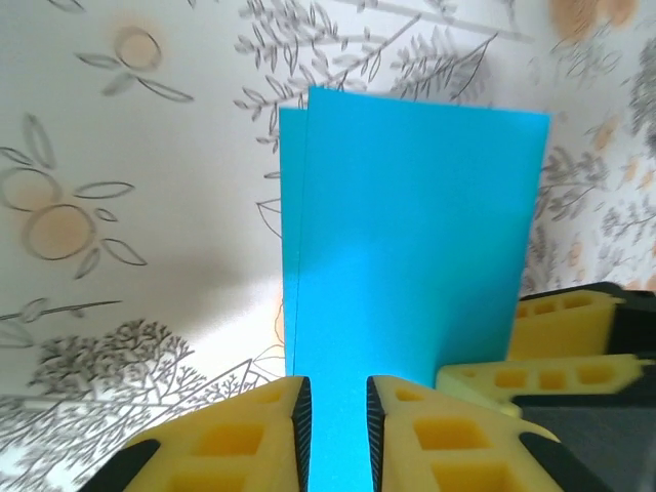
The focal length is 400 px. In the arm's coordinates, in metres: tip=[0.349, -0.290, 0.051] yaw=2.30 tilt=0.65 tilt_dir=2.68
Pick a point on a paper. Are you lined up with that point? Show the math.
Paper: pixel (420, 192)
Spot straight below the gripper: (273, 341)
Gap right in the image ≈ 0.049 m
Gap up in the image ≈ 0.042 m
Image right, in the arm's axes = (cos(yaw), sin(yaw)) = (cos(2.30), sin(2.30)) = (-0.666, 0.746)
Image up, in the arm's axes = (-sin(yaw), cos(yaw)) = (-0.746, -0.666)
Move = gap right · image right + gap up · image up = 0.049 · (-0.666, 0.746) + 0.042 · (-0.746, -0.666) = (-0.064, 0.009) m
Target = tip + move = (0.349, -0.290) + (-0.064, 0.009) = (0.285, -0.281) m
Length of the move = √((-0.064)² + 0.009²) = 0.065 m
Lined up (within 0.02 m)? 0.065 ≥ 0.02, so no
